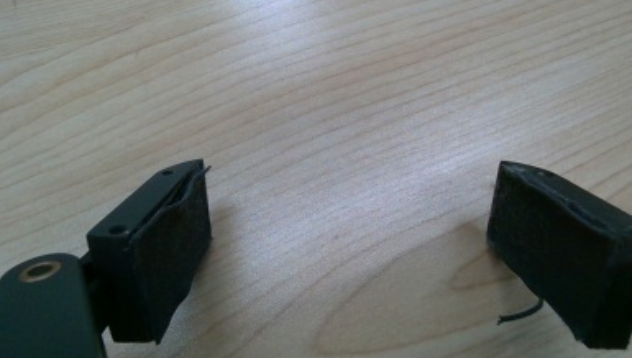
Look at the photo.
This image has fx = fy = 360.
The range from the camera to the spot at pixel (270, 355) is 9.5 centimeters.
In the comparison between the spot at pixel (132, 260) and the spot at pixel (470, 329), the closer to the camera is the spot at pixel (132, 260).
In this photo, of the spot at pixel (158, 109) and the spot at pixel (192, 237), the one closer to the camera is the spot at pixel (192, 237).
Measured in 3D, the distance from the spot at pixel (540, 245) to the spot at pixel (470, 329) is 3.5 centimeters.
The vector from the spot at pixel (158, 109) to the spot at pixel (192, 237) has a length of 6.9 centimeters.
